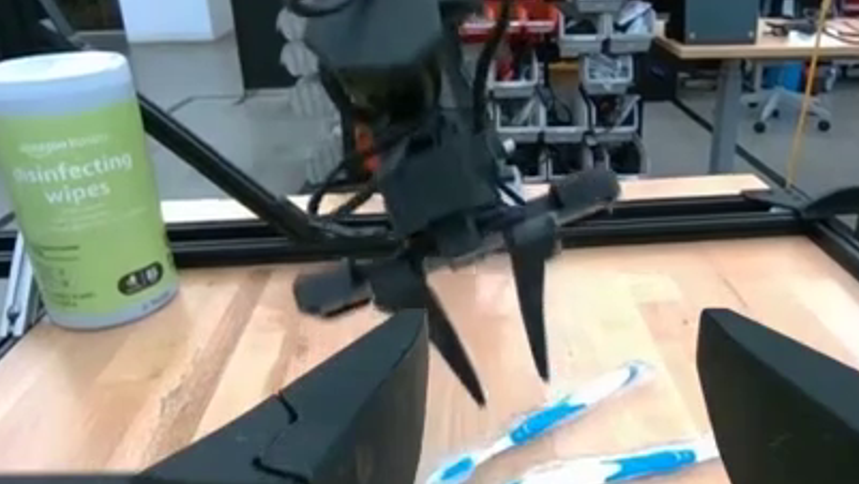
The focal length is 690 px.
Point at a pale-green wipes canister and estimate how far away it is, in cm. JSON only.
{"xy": [76, 191], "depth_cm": 52.0}
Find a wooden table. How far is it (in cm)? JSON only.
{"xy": [238, 354], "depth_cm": 52.9}
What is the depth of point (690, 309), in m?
0.575
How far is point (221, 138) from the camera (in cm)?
359.0
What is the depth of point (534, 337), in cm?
37.2
